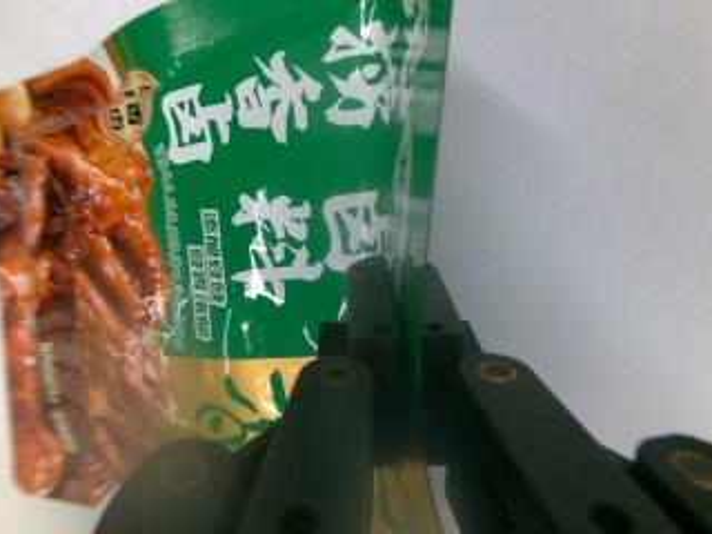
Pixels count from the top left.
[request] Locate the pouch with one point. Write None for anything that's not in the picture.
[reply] x=212, y=223
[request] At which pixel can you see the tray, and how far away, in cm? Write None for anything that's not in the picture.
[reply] None
